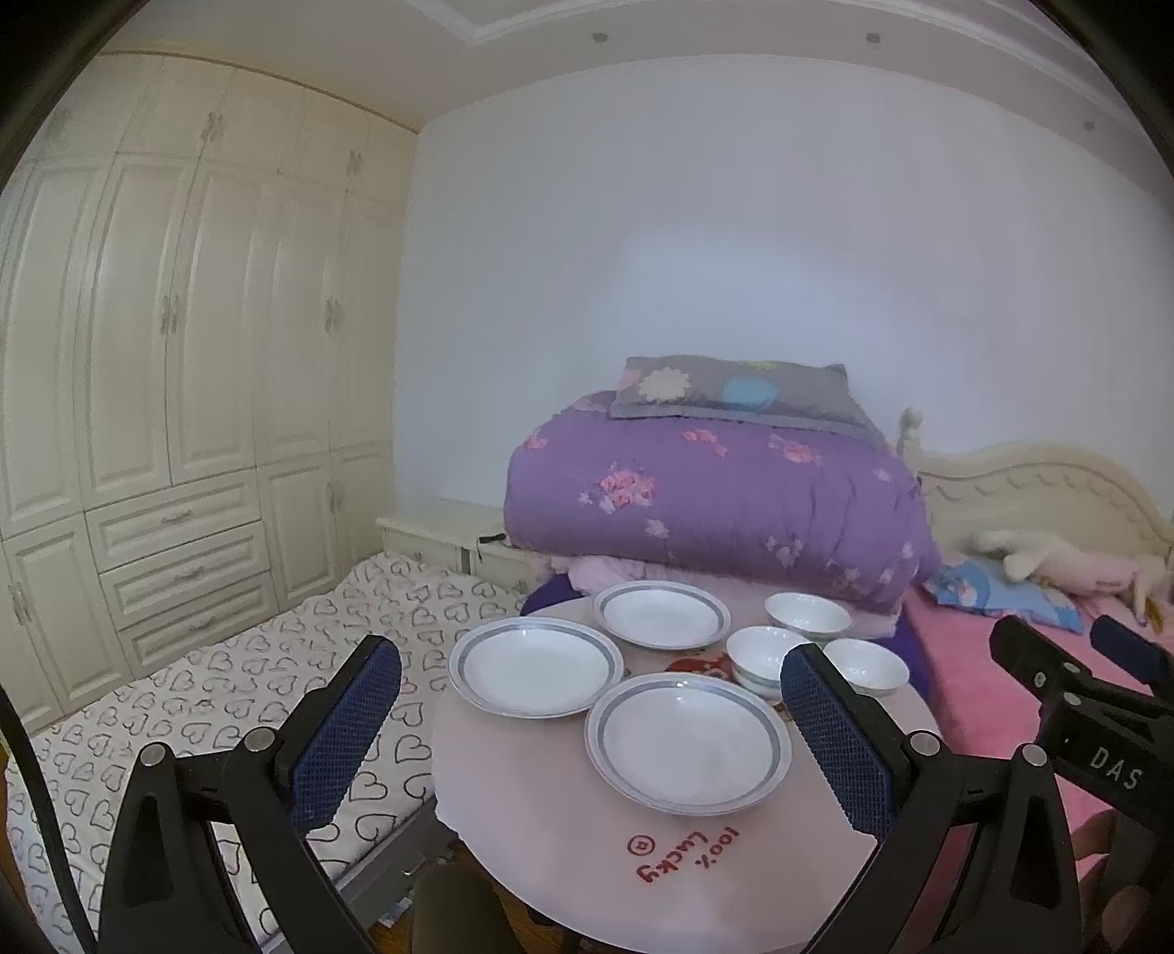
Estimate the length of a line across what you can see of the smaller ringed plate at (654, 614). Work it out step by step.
Real size ≈ 15.8 cm
Edges: (594, 610), (730, 620)
Size in pixels = √((730 − 594)² + (620 − 610)²) = 136 px
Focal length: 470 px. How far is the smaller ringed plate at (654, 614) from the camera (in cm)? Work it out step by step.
Distance = focal length × real size / size in pixels = 470 × 15.8 / 136 = 54.6 cm
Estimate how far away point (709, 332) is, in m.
1.084
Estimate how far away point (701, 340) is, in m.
1.100
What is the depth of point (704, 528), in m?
0.768
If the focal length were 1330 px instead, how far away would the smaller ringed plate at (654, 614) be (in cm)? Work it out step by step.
Distance = focal length × real size / size in pixels = 1330 × 15.8 / 136 = 154.5 cm
